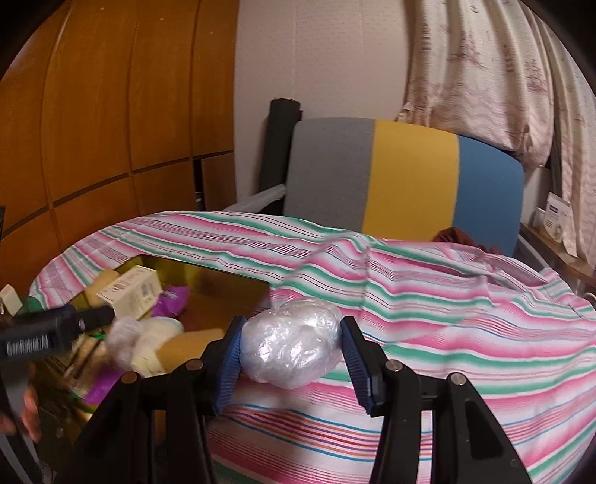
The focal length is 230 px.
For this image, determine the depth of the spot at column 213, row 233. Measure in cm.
52.9 cm.

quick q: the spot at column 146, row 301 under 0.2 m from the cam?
No.

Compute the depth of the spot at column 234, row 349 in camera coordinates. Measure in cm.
9.1 cm.

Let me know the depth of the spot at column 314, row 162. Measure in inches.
37.1 in.

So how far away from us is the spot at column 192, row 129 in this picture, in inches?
37.8 in.

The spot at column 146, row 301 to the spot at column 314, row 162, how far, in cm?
87.9 cm.

